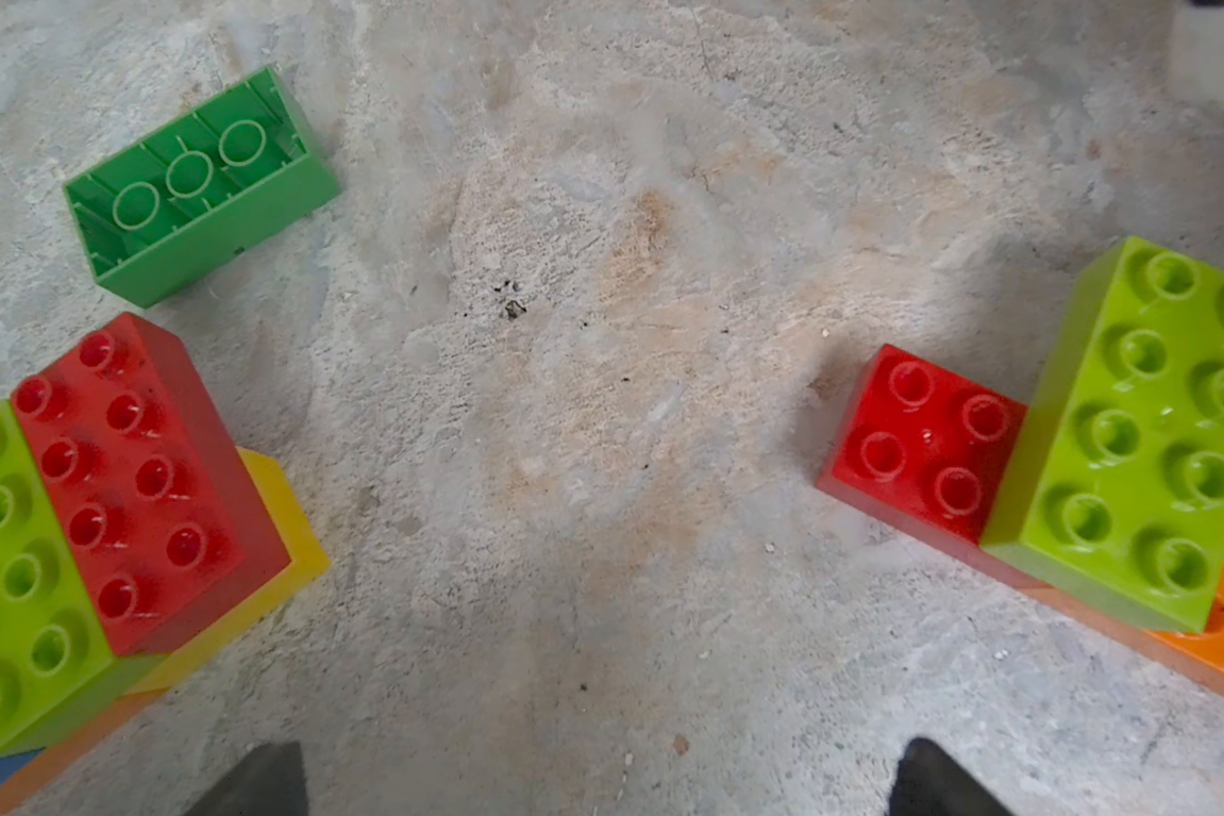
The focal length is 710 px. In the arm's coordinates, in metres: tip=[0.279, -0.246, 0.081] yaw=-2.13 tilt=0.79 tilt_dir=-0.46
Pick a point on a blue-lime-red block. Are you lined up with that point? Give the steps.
Blue-lime-red block: at (12, 564)
Where the gripper would land if it went straight down: (629, 698)
Gap right in the image ≈ -0.121 m
Gap up in the image ≈ 0.027 m
Image right, in the arm's axes = (cos(yaw), sin(yaw)) = (cos(-2.13), sin(-2.13)) = (-0.531, -0.848)
Image up, in the arm's axes = (-sin(yaw), cos(yaw)) = (0.848, -0.531)
Move = gap right · image right + gap up · image up = -0.121 · (-0.531, -0.848) + 0.027 · (0.848, -0.531) = (0.087, 0.088) m
Goal = tip + move = (0.279, -0.246) + (0.087, 0.088) = (0.366, -0.158) m
Distance to move = √(0.087² + 0.088²) = 0.124 m
Lined up (within 0.02 m)? 0.124 ≥ 0.02, so no
